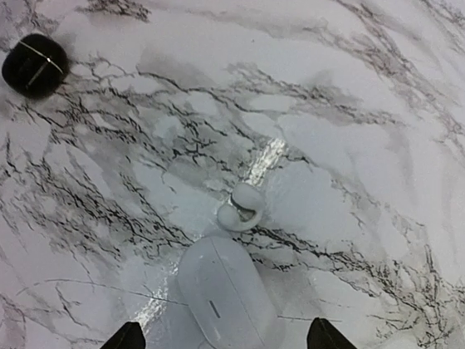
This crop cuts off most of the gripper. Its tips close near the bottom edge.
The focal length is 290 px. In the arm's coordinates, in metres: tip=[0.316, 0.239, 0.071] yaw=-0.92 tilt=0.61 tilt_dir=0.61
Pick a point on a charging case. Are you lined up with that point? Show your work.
Charging case: pixel (227, 300)
Where the gripper would land if it went straight down: (223, 311)
Gap right in the picture ≈ 0.001 m
Gap up in the picture ≈ 0.005 m
Picture right, in the arm's axes = (cos(yaw), sin(yaw)) = (cos(-0.92), sin(-0.92)) = (0.606, -0.796)
Picture up, in the arm's axes = (-sin(yaw), cos(yaw)) = (0.796, 0.606)
Move = gap right · picture right + gap up · picture up = 0.001 · (0.606, -0.796) + 0.005 · (0.796, 0.606) = (0.005, 0.002) m
Target = tip + move = (0.316, 0.239) + (0.005, 0.002) = (0.321, 0.241) m
Length of the move = √(0.005² + 0.002²) = 0.005 m
Lined up (within 0.02 m)? 0.005 < 0.02, so yes
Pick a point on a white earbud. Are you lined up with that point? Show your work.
White earbud: pixel (246, 198)
Where the gripper would land if it went straight down: (223, 311)
Gap right in the picture ≈ 0.013 m
Gap up in the picture ≈ 0.057 m
Picture right, in the arm's axes = (cos(yaw), sin(yaw)) = (cos(-0.92), sin(-0.92)) = (0.606, -0.796)
Picture up, in the arm's axes = (-sin(yaw), cos(yaw)) = (0.796, 0.606)
Move = gap right · picture right + gap up · picture up = 0.013 · (0.606, -0.796) + 0.057 · (0.796, 0.606) = (0.053, 0.024) m
Target = tip + move = (0.316, 0.239) + (0.053, 0.024) = (0.369, 0.263) m
Length of the move = √(0.053² + 0.024²) = 0.058 m
Lined up (within 0.02 m)? 0.058 ≥ 0.02, so no
